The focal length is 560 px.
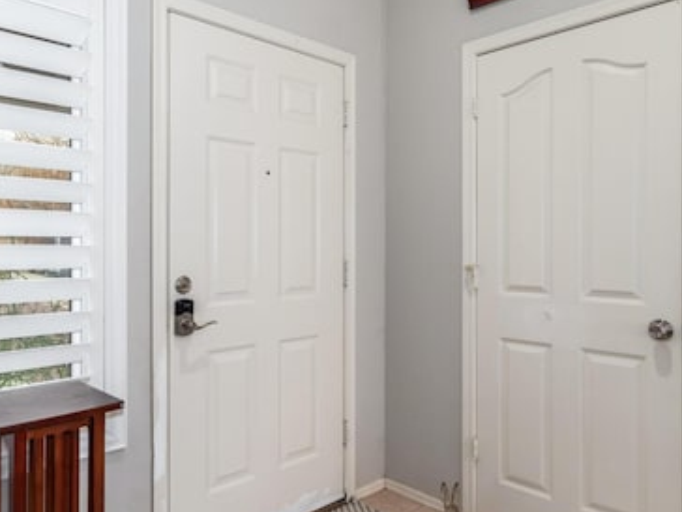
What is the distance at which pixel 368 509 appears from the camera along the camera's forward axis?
2.65 metres

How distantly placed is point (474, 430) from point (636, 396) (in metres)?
0.69

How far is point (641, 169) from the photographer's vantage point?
209 cm

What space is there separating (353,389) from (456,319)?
596 millimetres

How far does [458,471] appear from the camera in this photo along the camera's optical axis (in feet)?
8.56

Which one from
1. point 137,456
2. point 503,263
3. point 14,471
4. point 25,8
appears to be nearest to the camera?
point 14,471

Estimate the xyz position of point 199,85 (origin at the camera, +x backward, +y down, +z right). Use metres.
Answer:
(-2.07, -0.65, -0.54)

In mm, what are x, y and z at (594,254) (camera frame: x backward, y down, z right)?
(-2200, -9, 950)

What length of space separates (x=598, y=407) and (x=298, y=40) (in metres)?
1.91

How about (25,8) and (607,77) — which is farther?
(607,77)

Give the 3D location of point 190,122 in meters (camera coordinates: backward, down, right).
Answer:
(-2.05, -0.50, -0.57)

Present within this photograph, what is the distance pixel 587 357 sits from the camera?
2240mm

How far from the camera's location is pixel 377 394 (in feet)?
9.39

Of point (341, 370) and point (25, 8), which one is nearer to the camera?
point (25, 8)

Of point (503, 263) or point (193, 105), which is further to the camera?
point (503, 263)

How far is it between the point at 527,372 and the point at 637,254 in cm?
64

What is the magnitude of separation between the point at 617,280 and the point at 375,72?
1.47 metres

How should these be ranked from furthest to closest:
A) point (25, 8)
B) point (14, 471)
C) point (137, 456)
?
point (137, 456), point (25, 8), point (14, 471)

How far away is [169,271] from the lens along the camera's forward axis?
6.58ft

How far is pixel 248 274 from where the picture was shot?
2.27m

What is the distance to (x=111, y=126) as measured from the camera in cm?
181

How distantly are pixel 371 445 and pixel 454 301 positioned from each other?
0.86 meters

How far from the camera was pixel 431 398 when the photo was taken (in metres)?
2.70
